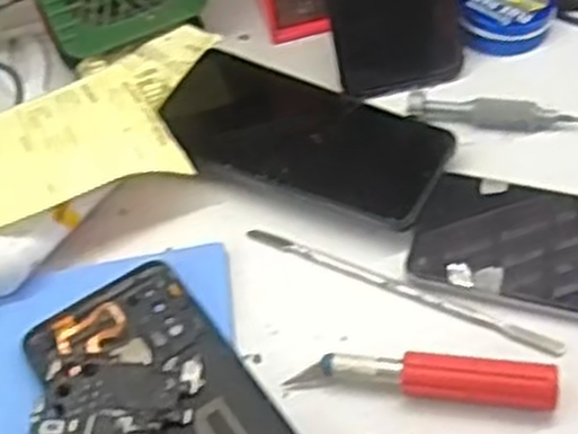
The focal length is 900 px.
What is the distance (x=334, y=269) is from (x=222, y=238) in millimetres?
63

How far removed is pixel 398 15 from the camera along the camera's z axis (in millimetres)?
525

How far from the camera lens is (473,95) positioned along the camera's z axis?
514 millimetres

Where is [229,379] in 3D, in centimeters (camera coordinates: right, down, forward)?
(-2.6, 7.1, 40.9)

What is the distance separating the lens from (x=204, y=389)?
0.408 meters

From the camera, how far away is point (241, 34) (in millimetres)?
598

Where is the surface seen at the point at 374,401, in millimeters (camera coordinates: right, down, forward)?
(38, 80, 401)

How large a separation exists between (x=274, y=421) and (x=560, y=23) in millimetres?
324

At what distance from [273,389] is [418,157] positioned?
0.144 m

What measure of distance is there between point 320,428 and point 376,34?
0.787 feet

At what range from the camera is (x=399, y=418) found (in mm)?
394

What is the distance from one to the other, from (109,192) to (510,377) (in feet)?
0.779

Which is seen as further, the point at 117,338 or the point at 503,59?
the point at 503,59

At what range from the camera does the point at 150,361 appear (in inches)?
16.48

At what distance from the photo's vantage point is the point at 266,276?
18.00 inches

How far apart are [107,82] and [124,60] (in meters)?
0.041

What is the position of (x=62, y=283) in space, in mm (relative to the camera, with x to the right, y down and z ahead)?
(-111, 32, 463)

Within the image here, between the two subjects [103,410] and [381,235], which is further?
[381,235]

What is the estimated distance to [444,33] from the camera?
0.529m

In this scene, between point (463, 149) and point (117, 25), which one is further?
point (117, 25)

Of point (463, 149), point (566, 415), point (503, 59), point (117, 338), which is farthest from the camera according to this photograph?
point (503, 59)

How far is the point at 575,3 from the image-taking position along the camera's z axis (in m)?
0.563

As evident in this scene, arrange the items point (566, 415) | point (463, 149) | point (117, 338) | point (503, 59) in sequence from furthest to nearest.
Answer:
point (503, 59) → point (463, 149) → point (117, 338) → point (566, 415)
